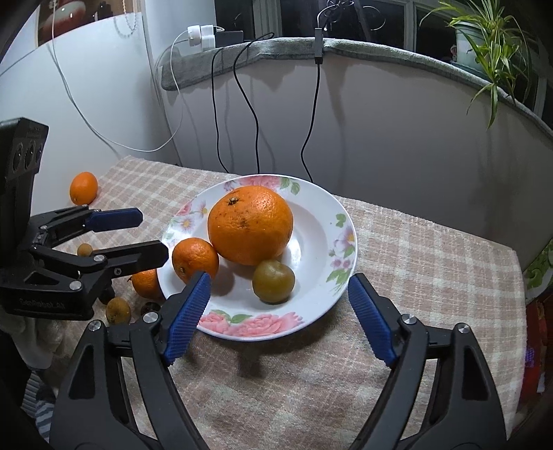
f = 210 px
**Question:** Determine whether the greenish-brown fruit is narrower than 5 centimetres. Answer yes or no.
**Answer:** yes

**Question:** I want the one farther from the camera, the small mandarin or the checked tablecloth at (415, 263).
**Answer:** the checked tablecloth

**Question:** I want to know how far the brown longan at (118, 310) is from the floral white plate at (321, 222). Report lengths in cm. No need to be exact.
**Answer:** roughly 21 centimetres

**Question:** As seen in the photo, which lies farther from the camera: the greenish-brown fruit or the floral white plate?
**Answer:** the floral white plate

**Question:** how far between the greenish-brown fruit at (273, 281) and the small mandarin at (195, 260)
Report lengths in cm. No need to be exact.
**Answer:** roughly 6 centimetres

